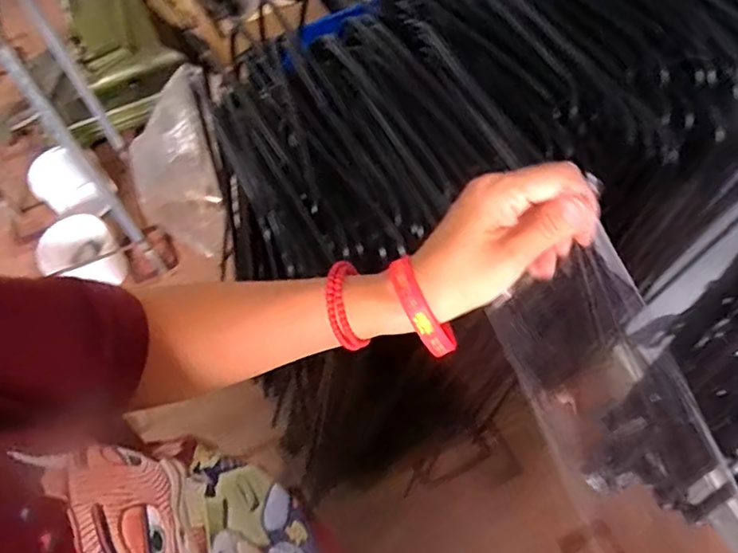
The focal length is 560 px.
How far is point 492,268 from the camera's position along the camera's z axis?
0.29 meters

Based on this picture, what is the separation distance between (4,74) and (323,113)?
5.649 ft

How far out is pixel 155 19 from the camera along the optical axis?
1.85m

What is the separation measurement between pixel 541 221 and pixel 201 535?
0.23 metres

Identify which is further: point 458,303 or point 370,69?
point 370,69

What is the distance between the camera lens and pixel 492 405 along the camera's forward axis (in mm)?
1265

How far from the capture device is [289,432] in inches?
52.51

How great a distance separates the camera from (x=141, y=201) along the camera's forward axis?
1.65 metres

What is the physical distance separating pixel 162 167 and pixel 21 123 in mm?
576

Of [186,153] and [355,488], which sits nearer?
[355,488]

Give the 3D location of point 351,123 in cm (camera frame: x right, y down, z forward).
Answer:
(-2.1, -18.5, 68.1)

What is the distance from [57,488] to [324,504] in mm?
1159

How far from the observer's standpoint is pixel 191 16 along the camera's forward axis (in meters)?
1.80

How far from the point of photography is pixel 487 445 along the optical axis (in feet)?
4.15

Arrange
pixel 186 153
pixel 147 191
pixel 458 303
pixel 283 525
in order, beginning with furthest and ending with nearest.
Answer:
pixel 147 191 → pixel 186 153 → pixel 283 525 → pixel 458 303

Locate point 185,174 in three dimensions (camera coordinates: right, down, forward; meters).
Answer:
(-0.493, -0.273, 1.516)

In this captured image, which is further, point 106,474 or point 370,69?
point 370,69

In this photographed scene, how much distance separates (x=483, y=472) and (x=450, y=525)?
133 mm

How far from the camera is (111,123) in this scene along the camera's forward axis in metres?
1.75

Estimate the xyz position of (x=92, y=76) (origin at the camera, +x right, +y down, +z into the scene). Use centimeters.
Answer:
(-83.0, -60.0, 169.6)

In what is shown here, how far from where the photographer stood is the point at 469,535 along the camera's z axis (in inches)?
47.97

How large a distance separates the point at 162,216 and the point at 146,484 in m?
1.51

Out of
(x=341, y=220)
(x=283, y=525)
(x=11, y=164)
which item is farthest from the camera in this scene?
(x=11, y=164)
